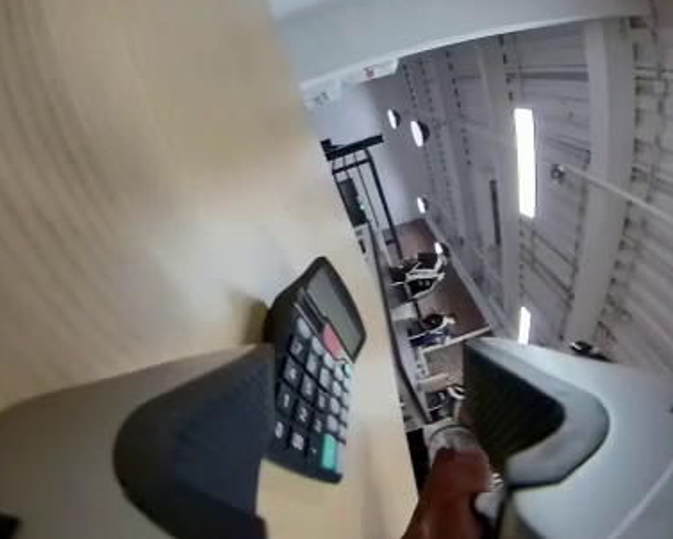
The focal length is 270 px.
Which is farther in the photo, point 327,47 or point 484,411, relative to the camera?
point 327,47

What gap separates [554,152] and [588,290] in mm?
1509

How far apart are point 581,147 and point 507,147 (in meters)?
1.108

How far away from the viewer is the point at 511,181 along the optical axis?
2.970 m

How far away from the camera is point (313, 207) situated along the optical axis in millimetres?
418

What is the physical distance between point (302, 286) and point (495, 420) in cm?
14.5

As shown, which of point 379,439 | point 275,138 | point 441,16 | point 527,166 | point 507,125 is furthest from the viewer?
point 507,125

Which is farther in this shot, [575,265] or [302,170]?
[575,265]

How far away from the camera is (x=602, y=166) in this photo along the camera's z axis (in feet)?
4.514

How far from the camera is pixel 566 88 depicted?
5.092 feet

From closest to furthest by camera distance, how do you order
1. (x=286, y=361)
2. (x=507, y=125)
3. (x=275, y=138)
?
(x=286, y=361), (x=275, y=138), (x=507, y=125)

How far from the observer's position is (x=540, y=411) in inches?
2.63

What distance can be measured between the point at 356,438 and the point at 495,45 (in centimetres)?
373.1

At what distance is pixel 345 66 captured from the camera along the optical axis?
0.919m

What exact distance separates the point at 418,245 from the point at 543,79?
9.744ft

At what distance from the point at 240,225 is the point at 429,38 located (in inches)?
47.62

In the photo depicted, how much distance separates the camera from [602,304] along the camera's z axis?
217.0cm

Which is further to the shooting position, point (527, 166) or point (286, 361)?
point (527, 166)

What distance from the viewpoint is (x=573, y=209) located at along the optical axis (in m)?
2.128

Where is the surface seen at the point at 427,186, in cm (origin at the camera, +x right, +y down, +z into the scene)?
(147.2, -131.9, 403.4)

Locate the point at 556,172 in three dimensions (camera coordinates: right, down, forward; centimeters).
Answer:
(187.6, -76.0, 175.8)

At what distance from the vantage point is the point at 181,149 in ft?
0.453

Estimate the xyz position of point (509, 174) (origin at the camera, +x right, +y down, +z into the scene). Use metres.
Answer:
(2.259, -1.180, 2.928)
